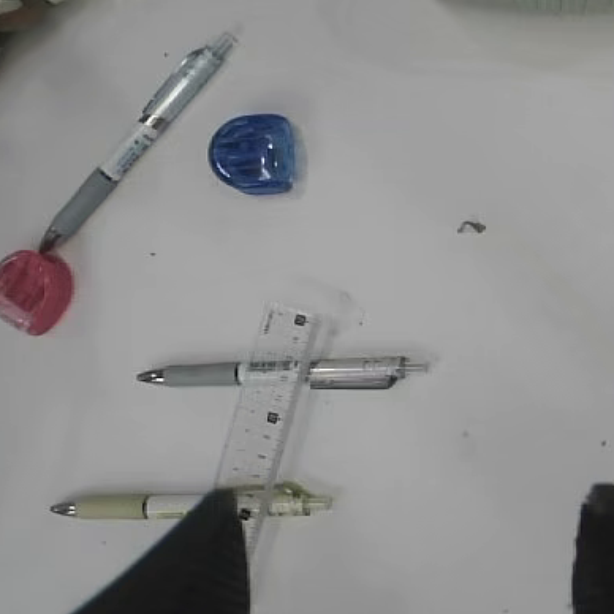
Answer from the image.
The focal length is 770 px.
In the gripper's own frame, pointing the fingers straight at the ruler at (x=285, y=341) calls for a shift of 2 inches to the left and 3 inches down.
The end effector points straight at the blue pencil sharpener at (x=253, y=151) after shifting 3 inches to the left and 0 inches up.
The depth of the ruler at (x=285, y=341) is 15 inches.
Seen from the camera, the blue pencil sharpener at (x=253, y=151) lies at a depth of 15 inches.
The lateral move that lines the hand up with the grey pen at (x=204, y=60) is 4 inches to the left.
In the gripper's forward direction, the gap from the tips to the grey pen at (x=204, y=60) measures 13 inches.
